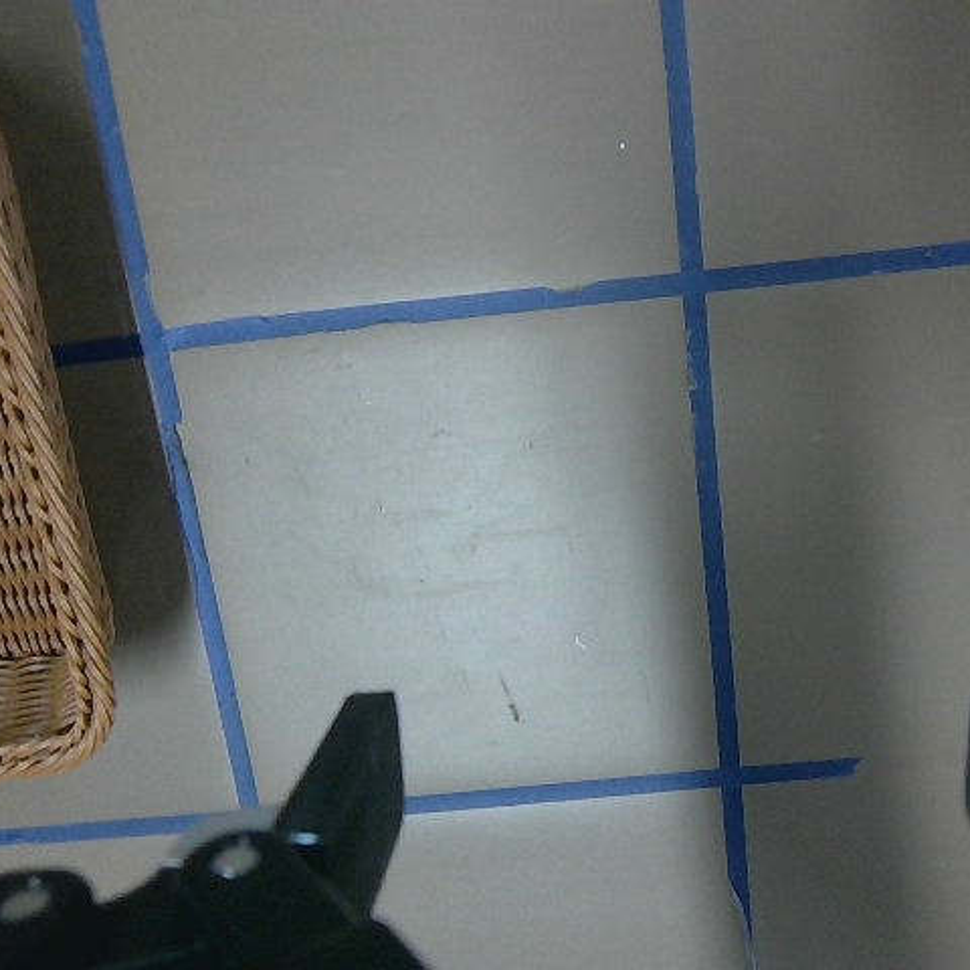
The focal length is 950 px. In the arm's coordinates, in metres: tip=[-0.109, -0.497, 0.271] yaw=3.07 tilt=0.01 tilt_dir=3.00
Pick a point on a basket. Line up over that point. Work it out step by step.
Basket: pixel (29, 601)
Going straight down, the gripper lands at: (649, 443)
Offset right in the picture ≈ -0.280 m
Offset up in the picture ≈ -0.063 m
Picture right, in the arm's axes = (cos(yaw), sin(yaw)) = (cos(3.07), sin(3.07)) = (-0.997, 0.072)
Picture up, in the arm's axes = (-sin(yaw), cos(yaw)) = (-0.072, -0.997)
Move = offset right · picture right + offset up · picture up = -0.280 · (-0.997, 0.072) + (-0.063) · (-0.072, -0.997) = (0.284, 0.043) m
Target = tip + move = (-0.109, -0.497) + (0.284, 0.043) = (0.175, -0.454) m
Length of the move = √(0.284² + 0.043²) = 0.287 m
Lined up already (within 0.02 m)? 0.287 ≥ 0.02, so no
